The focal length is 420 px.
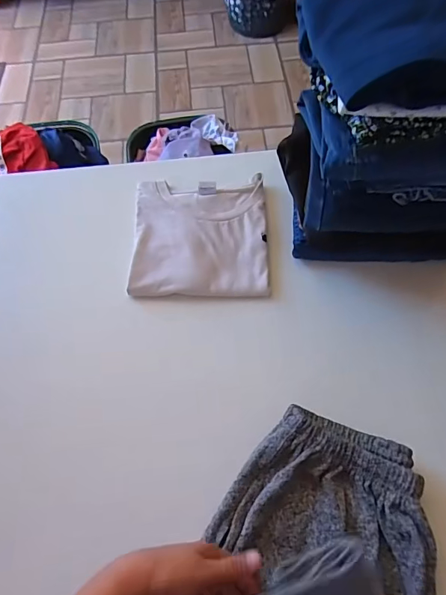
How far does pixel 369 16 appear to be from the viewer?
1.440ft

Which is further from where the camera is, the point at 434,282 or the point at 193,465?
the point at 193,465

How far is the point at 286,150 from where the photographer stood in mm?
613

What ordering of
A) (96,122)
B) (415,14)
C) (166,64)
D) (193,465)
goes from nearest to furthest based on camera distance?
(415,14)
(193,465)
(96,122)
(166,64)

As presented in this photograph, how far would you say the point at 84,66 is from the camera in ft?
6.846

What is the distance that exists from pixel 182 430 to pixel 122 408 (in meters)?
0.123

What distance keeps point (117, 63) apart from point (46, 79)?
1.133ft

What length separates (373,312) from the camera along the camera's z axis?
764 mm

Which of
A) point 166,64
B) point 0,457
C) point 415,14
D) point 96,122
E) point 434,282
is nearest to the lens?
point 415,14

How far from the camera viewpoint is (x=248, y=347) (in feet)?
2.760

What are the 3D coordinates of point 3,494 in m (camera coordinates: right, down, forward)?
(-0.307, 0.275, 0.593)

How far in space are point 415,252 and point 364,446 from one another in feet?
0.949

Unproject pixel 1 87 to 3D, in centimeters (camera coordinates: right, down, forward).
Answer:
(-103.8, -98.6, 199.2)

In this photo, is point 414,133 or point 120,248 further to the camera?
point 120,248

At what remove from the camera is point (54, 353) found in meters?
0.709

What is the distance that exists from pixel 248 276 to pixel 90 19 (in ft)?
7.559

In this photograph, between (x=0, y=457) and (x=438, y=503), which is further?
(x=438, y=503)

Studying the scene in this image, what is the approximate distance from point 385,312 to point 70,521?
0.621m

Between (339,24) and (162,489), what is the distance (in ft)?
2.429

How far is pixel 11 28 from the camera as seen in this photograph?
7.311ft

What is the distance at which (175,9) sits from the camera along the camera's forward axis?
7.426 ft

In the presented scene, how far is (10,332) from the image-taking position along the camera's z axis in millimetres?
678

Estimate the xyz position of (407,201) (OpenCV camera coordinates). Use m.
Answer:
(0.221, -0.115, 0.509)
